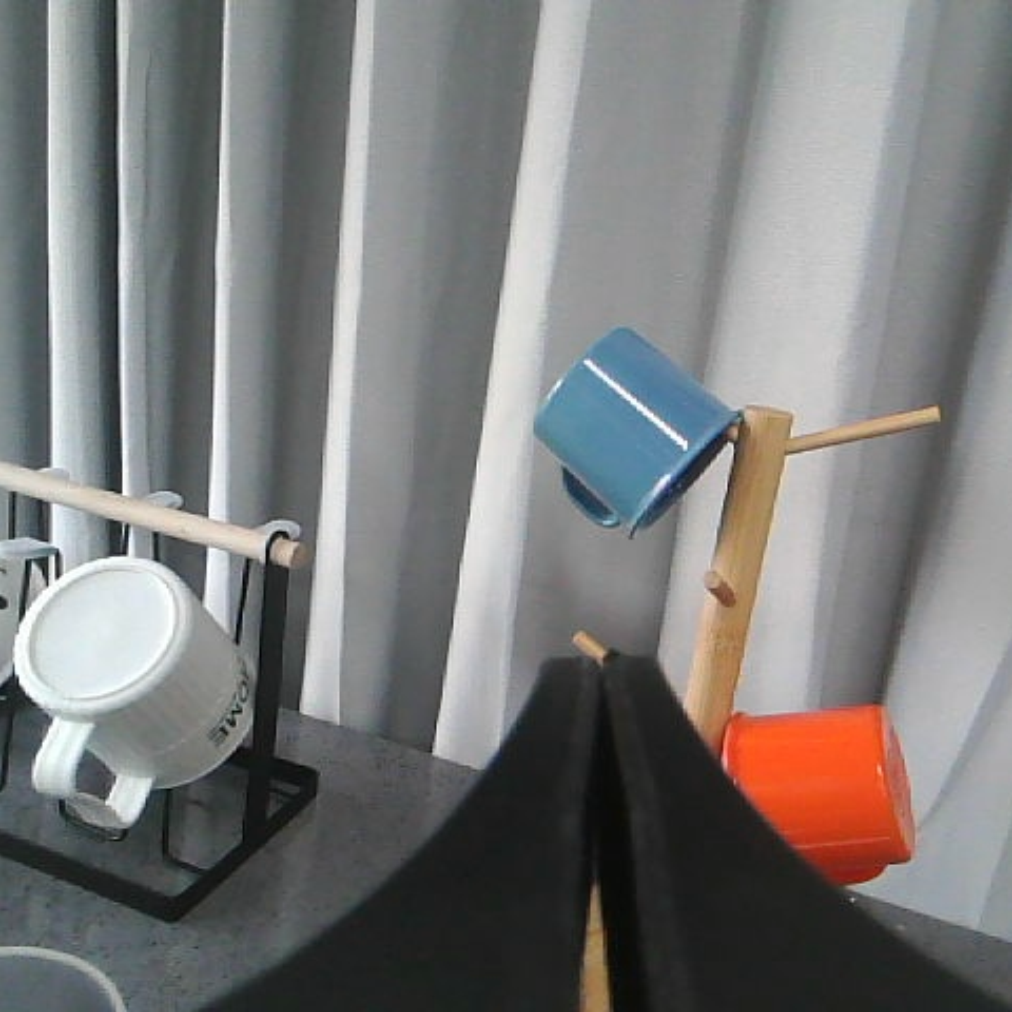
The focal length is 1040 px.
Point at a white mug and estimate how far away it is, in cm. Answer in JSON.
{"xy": [146, 686], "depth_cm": 44.9}
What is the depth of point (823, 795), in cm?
43.6
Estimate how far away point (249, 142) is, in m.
0.645
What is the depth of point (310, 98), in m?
0.657
